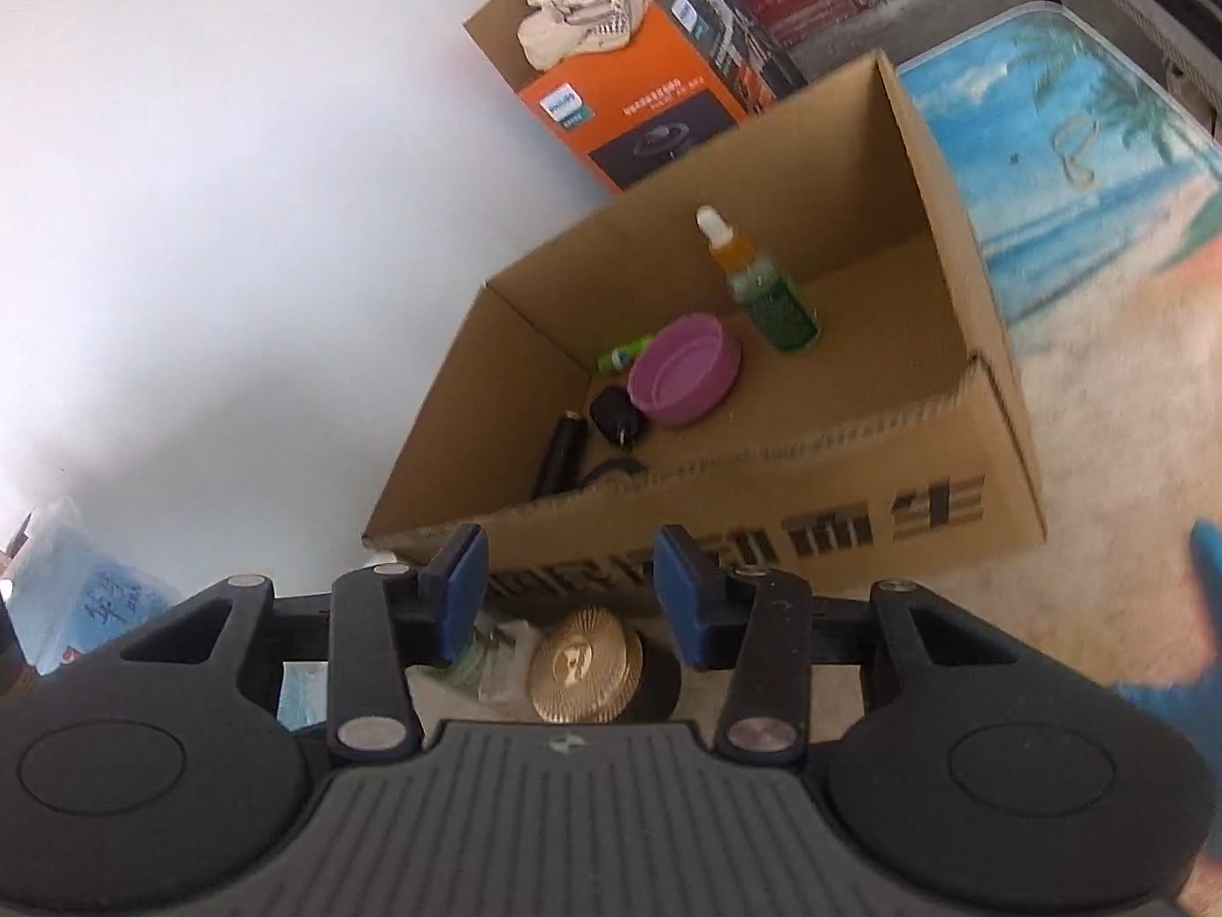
Sorting by position in the frame with the lowest in the image listed first, which of the gold-lidded jar at (585, 673) or the purple lid at (683, 373) comes first?
=> The gold-lidded jar
Which of the gold-lidded jar at (585, 673) or the purple lid at (683, 373) would a wiper moving downward from the image's top border reach sooner?
=> The purple lid
Imagine walking toward the camera from a point far beyond both objects along its line of sight. Which would you reach first, the gold-lidded jar at (585, 673) or the purple lid at (683, 373)?
=> The purple lid
